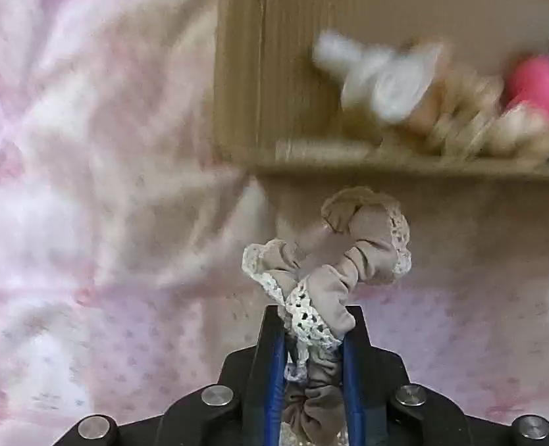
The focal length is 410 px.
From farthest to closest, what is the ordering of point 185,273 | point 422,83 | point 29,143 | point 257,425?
point 29,143 > point 185,273 > point 422,83 > point 257,425

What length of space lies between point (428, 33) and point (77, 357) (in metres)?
0.248

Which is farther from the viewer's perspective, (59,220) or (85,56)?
(85,56)

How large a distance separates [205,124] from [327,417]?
0.502ft

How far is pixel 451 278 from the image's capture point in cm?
18.1

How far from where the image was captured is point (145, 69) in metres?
0.210

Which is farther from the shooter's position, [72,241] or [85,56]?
[85,56]

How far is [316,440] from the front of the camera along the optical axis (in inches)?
4.12

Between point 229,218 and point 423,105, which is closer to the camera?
point 423,105

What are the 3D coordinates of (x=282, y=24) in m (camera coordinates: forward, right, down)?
(0.203, 0.003, -0.108)

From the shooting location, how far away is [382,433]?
70 mm

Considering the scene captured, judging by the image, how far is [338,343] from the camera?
0.105 m

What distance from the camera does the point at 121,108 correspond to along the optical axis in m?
0.201

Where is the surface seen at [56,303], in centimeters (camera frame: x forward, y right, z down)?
(17.4, -10.6, 3.9)

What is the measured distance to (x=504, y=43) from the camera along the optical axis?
19.6 cm

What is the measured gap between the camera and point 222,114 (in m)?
0.109

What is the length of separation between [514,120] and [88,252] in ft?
0.679

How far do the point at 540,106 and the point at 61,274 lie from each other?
0.245 m

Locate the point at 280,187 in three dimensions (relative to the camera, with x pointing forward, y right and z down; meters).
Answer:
(0.195, 0.003, -0.017)

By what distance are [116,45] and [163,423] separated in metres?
0.216

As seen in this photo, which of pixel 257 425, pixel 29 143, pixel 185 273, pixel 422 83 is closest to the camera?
pixel 257 425

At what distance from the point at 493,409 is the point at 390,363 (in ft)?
0.386

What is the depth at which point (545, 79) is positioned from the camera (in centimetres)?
15.4
